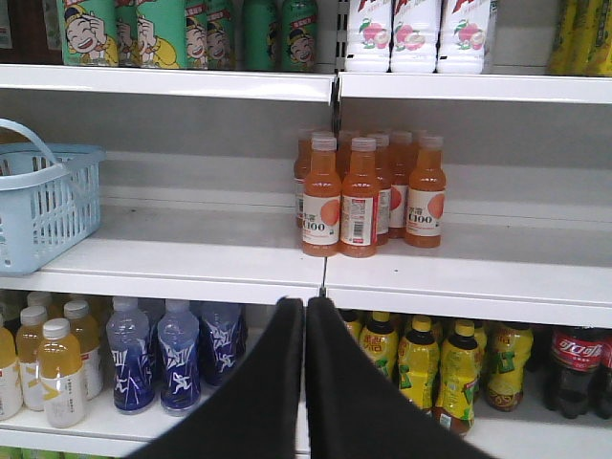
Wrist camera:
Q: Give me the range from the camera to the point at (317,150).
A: approximately 29.5 inches
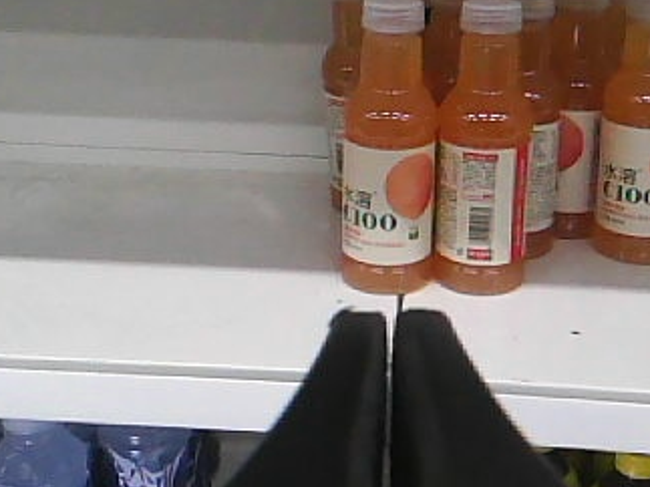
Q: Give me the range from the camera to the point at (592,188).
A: approximately 29.0 inches
